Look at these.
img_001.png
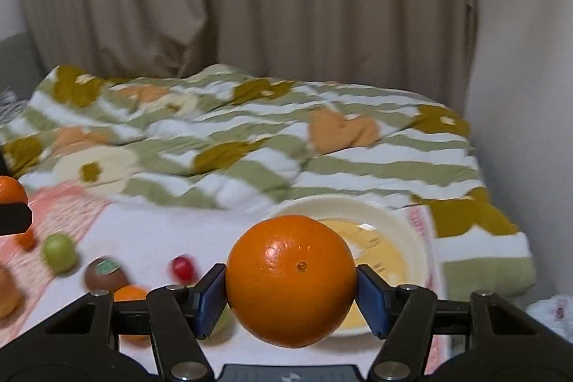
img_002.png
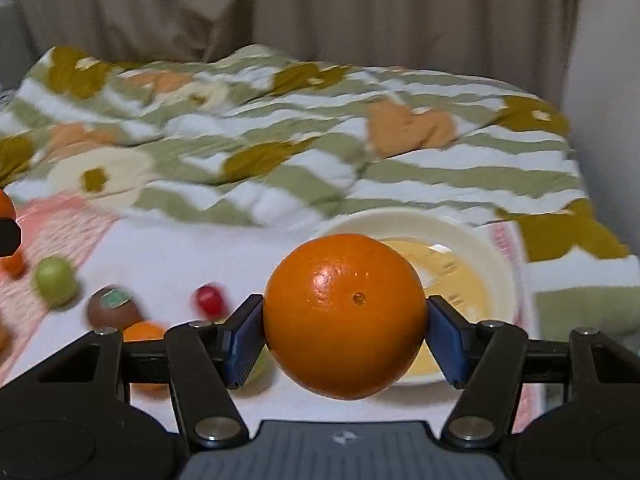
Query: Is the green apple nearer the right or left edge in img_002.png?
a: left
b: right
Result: a
